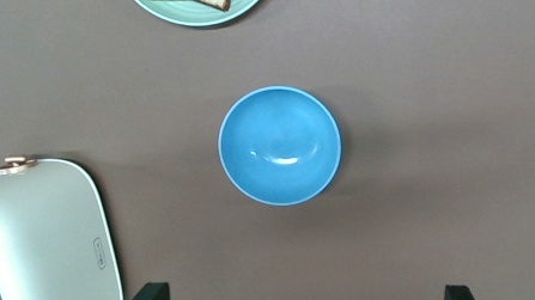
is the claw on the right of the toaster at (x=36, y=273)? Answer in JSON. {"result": true}
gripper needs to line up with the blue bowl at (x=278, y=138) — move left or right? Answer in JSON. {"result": "left"}
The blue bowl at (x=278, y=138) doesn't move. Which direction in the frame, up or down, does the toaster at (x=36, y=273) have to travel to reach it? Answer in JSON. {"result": "up"}
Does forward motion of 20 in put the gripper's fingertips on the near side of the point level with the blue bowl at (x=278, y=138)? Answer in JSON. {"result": false}
